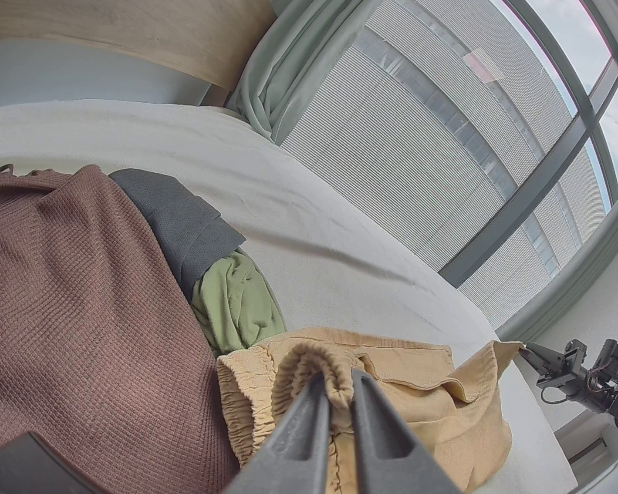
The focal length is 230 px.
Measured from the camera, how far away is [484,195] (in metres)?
1.107

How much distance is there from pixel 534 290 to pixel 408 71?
5.849 ft

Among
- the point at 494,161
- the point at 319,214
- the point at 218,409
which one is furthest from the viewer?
the point at 494,161

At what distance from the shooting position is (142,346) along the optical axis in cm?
10.3

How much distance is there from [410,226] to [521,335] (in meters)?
1.346

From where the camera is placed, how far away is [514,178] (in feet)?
3.399

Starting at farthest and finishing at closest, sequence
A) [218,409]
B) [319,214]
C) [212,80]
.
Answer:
[212,80], [319,214], [218,409]

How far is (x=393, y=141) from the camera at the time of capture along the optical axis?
1019 mm

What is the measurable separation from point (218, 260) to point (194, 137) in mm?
412

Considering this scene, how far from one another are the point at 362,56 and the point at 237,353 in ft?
4.083

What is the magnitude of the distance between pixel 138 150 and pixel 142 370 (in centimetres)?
32.7

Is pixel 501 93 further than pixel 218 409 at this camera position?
Yes

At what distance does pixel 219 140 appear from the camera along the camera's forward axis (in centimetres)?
53.3

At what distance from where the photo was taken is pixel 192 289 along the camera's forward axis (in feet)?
0.508

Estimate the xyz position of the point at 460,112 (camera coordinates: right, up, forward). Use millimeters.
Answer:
(775, 728, 923)

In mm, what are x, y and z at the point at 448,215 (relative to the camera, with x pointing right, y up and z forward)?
(821, 194, 1177)

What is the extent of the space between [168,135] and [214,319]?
16.08 inches

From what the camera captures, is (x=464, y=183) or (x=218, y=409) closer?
(x=218, y=409)

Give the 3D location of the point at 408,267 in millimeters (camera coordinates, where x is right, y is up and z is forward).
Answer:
(367, -75, 779)

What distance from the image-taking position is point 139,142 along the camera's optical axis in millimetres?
298

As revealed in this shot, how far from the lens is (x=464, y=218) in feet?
3.873

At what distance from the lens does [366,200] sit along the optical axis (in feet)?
3.819

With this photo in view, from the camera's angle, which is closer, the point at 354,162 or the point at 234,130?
the point at 234,130
